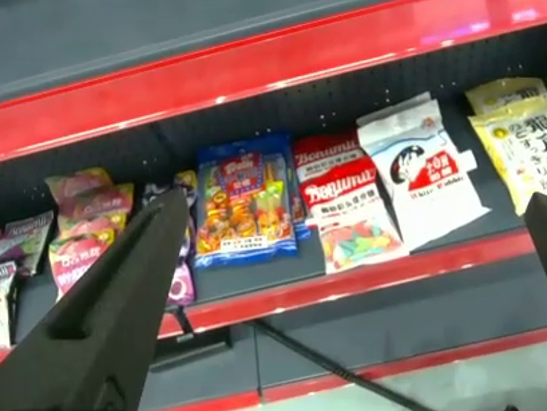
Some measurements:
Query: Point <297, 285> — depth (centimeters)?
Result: 64.0 cm
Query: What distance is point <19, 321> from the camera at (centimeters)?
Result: 74.1 cm
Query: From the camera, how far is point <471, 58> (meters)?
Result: 0.696 m
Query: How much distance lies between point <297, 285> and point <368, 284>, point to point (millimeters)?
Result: 106 mm
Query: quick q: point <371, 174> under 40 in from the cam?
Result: yes
